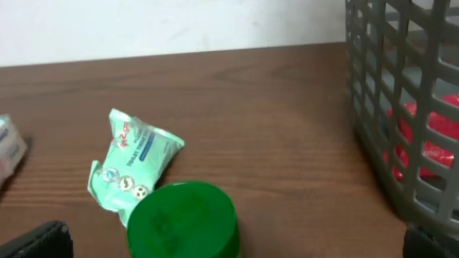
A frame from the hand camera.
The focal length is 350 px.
If two balls were rolled at equal speed straight from the camera, one to the mint-green sachet at pixel x=144, y=147 and one to the green-lidded jar, which object would be hit first, the green-lidded jar or the mint-green sachet at pixel x=144, y=147?
Answer:
the green-lidded jar
Compared with the spot now at the image centre, does the mint-green sachet at pixel x=144, y=147 slip out of the picture earlier or later when the camera turns left?
Answer:
later
